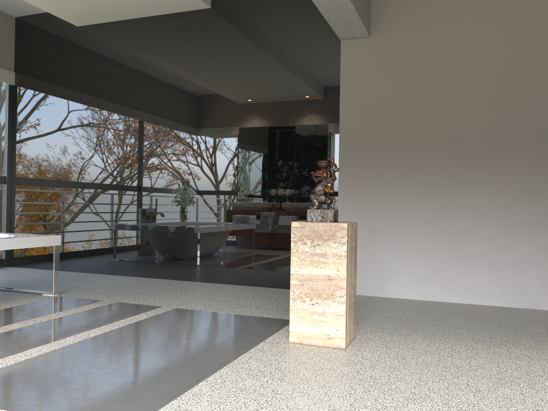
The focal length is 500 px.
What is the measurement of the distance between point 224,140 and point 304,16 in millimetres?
1401

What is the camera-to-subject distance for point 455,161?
4.26m

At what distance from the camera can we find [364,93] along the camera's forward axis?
178 inches

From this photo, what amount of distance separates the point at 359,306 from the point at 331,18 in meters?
2.33

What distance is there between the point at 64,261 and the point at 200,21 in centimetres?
306

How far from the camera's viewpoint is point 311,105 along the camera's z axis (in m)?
4.70

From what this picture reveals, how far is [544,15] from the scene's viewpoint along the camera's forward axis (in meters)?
4.03

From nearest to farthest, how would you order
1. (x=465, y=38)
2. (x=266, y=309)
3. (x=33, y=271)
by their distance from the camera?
(x=266, y=309) < (x=465, y=38) < (x=33, y=271)

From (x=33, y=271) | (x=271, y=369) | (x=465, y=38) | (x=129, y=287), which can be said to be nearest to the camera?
(x=271, y=369)

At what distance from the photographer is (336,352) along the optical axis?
8.93ft

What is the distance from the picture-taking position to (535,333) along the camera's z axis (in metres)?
3.23

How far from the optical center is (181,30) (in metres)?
5.20

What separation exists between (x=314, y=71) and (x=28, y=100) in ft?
11.5

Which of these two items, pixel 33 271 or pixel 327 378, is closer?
pixel 327 378

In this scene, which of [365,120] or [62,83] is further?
[62,83]

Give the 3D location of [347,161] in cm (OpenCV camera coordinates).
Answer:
(67, -40, 458)

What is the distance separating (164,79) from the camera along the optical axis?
17.3 ft

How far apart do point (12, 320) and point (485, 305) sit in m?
3.55

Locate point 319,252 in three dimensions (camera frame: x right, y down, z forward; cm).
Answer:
(26, 26, 283)

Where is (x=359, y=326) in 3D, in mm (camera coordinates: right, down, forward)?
(560, 799, 3319)

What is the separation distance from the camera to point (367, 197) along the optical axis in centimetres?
451

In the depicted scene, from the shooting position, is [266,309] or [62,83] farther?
[62,83]

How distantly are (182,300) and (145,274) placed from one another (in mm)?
1361
